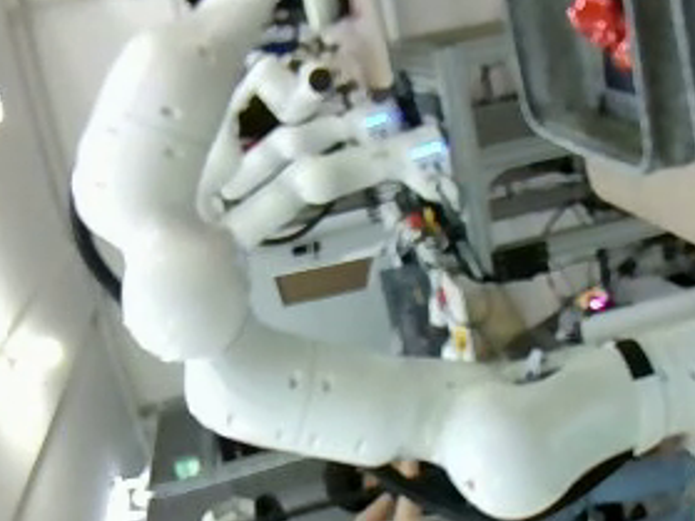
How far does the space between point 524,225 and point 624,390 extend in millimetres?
1654

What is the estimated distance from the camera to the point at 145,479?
5.62 meters

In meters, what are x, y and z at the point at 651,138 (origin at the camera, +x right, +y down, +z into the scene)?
(0.215, -0.091, 0.624)

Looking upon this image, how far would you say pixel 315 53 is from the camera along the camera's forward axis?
2.39m

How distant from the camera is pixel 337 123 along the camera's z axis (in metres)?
2.43

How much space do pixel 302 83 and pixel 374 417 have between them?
160.6 centimetres

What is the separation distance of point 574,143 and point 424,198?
1.69 metres

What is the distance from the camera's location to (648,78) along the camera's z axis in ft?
2.00

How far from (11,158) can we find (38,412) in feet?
5.08

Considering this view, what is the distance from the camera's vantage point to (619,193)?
0.93 metres

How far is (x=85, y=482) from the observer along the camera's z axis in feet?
15.32

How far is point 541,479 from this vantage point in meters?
0.78

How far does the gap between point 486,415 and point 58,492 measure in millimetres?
3890

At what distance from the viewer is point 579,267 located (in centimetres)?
257.7

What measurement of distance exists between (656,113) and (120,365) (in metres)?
5.88

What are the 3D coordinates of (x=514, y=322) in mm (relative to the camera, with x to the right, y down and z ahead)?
(479, 177, 2594)

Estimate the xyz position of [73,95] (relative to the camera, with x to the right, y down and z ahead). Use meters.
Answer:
(-1.937, -1.179, 6.205)

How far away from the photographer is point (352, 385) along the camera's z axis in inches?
31.68
